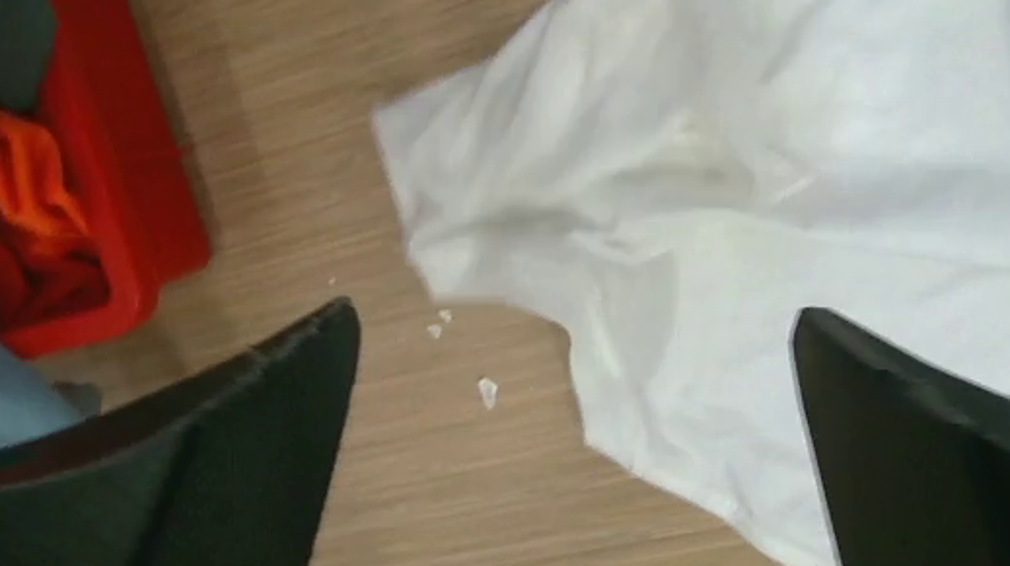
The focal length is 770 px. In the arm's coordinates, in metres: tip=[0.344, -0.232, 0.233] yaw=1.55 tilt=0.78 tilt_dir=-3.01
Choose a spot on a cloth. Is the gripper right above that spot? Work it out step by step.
Cloth: at (874, 61)
Where the gripper would land: (656, 213)
Offset right in the picture: about 0.097 m
Offset up in the picture: about 0.070 m
Picture right, in the arm's axes = (cos(yaw), sin(yaw)) = (cos(1.55), sin(1.55)) = (0.021, 1.000)
Picture up, in the arm's axes = (-sin(yaw), cos(yaw)) = (-1.000, 0.021)
Move = offset right * picture right + offset up * picture up = 0.097 * (0.021, 1.000) + 0.070 * (-1.000, 0.021) = (-0.068, 0.098) m
Goal = tip + move = (0.344, -0.232) + (-0.068, 0.098) = (0.276, -0.134) m
Distance to move = sqrt((-0.068)^2 + 0.098^2) = 0.119 m
Lined up (within 0.02 m)? 0.119 >= 0.02, so no
